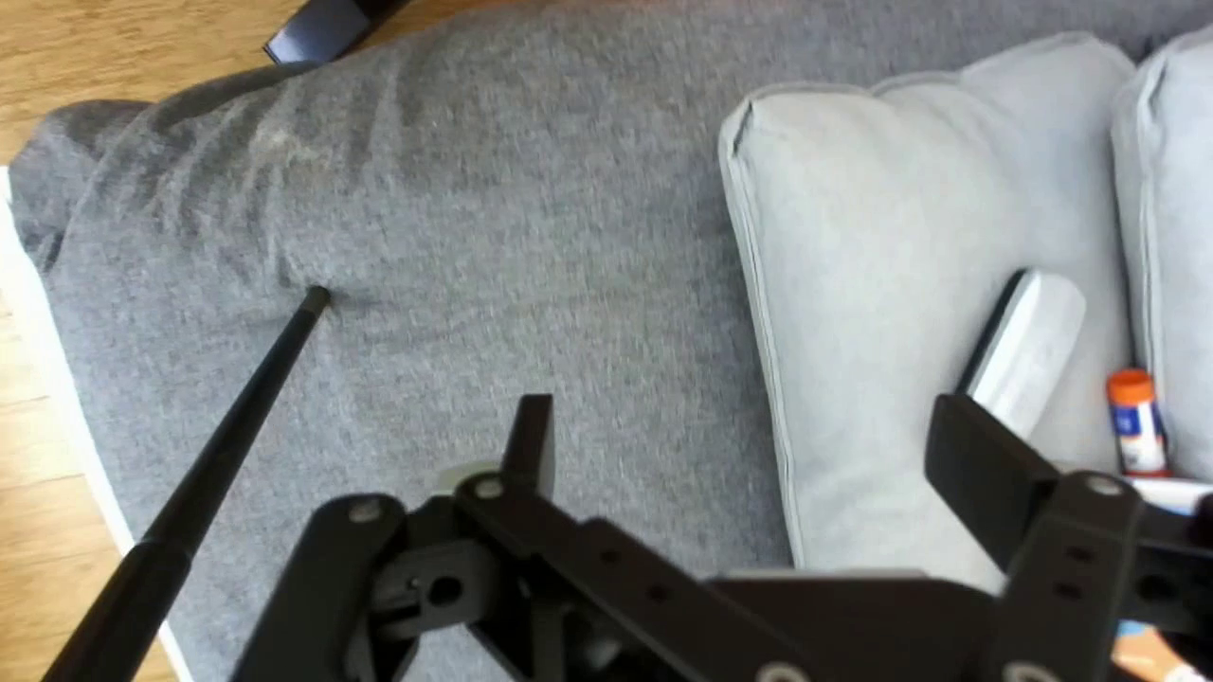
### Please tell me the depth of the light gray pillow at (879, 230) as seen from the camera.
490 mm

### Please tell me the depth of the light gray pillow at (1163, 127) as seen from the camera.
472 mm

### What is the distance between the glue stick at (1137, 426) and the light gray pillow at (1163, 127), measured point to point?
224 mm

